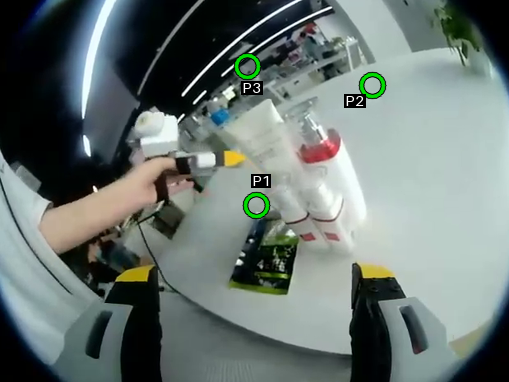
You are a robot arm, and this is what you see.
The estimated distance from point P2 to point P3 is 174in.
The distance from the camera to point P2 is 18in.
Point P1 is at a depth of 16in.
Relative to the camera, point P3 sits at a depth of 148in.
